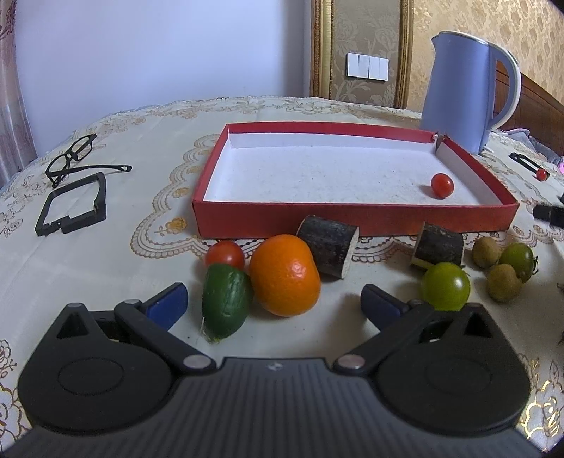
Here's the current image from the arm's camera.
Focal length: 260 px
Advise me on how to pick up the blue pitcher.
Grip it by the handle on its right side and keep it upright in case there is liquid inside.
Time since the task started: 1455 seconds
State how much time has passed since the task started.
1455 seconds
What distance separates the red tomato at pixel 225,254 from the camera?
About 15.1cm
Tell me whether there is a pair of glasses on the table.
Yes, there is a pair of black-framed glasses on the table.
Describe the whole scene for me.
A table with a pale, patterned covering holds a shallow red-rimmed tray with a white interior, and small red, orange and green round items sit in front of it along with dark cylindrical pieces. Black-framed glasses lie on the left and a blue pitcher stands at the back right. The black gripper reaches in from the bottom of the view.
